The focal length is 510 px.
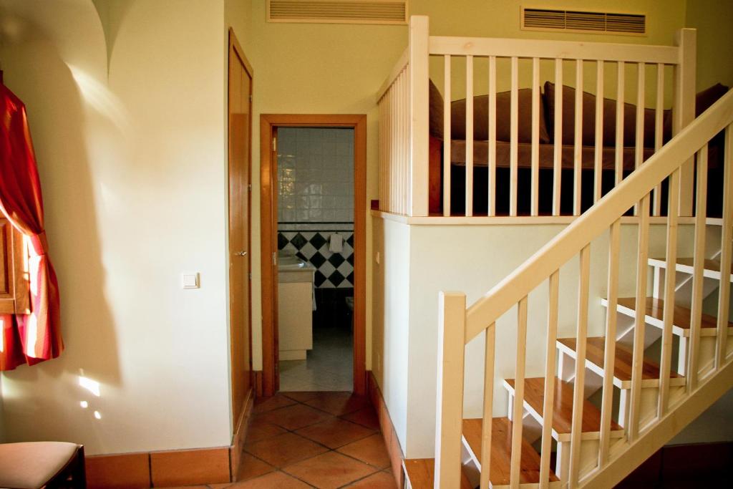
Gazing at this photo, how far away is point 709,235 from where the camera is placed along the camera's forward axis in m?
2.58

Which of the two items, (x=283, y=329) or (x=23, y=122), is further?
(x=283, y=329)

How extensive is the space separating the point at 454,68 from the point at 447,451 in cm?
295

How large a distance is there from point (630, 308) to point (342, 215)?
4.06 metres

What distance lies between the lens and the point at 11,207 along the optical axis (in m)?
2.32

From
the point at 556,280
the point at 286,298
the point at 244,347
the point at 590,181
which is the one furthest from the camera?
the point at 286,298

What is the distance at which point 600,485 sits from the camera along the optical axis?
1.98m

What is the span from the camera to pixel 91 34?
8.18ft

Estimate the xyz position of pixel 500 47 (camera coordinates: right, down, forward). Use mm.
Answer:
(635, -937, 2447)

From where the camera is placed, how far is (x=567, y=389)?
2.43m

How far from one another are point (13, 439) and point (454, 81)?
354cm

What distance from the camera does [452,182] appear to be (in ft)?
9.84

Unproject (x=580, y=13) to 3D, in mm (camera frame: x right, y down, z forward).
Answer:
(1645, -1775, 3959)

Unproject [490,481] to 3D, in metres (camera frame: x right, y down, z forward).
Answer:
(0.49, 0.93, 2.02)

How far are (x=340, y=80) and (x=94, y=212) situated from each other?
79.4 inches

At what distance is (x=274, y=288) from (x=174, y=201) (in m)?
1.49

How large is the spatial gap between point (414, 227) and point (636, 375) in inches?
44.2

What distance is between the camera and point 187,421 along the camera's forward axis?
108 inches

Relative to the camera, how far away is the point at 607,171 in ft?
9.87

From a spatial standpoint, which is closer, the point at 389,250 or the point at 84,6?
the point at 84,6

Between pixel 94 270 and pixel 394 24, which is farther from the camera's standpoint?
pixel 394 24

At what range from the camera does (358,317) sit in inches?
156

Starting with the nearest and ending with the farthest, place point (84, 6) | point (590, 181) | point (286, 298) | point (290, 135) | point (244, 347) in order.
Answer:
point (84, 6) < point (590, 181) < point (244, 347) < point (286, 298) < point (290, 135)
